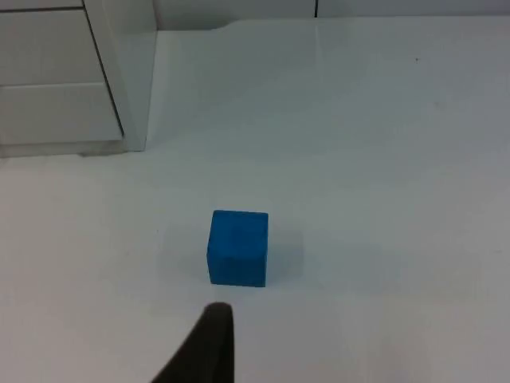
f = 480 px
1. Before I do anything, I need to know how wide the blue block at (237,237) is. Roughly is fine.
Approx. 5 cm
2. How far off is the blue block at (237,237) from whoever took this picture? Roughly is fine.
Approx. 41 cm
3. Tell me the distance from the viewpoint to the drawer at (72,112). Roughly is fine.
Approx. 50 cm
